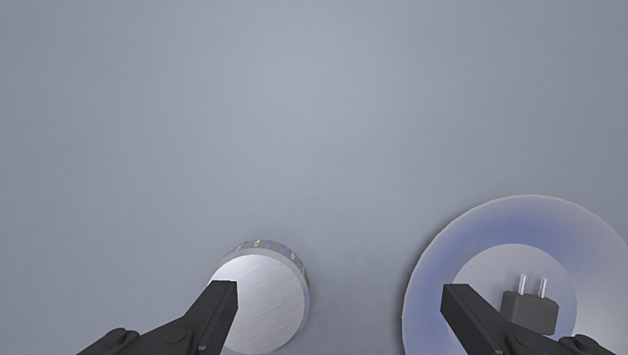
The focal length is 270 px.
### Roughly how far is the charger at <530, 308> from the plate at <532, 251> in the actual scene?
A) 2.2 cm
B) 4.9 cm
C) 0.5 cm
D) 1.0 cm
B

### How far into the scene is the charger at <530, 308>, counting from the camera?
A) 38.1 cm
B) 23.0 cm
B

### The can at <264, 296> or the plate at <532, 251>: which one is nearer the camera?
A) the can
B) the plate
A

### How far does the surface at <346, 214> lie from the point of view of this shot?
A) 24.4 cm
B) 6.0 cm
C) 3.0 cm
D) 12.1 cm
A

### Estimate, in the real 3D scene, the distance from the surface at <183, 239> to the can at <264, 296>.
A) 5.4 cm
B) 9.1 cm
B

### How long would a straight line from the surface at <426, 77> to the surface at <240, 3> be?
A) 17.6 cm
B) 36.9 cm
A

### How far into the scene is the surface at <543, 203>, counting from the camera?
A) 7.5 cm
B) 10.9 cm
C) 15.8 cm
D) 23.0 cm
D

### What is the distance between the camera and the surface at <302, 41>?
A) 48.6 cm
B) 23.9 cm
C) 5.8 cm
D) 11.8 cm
B

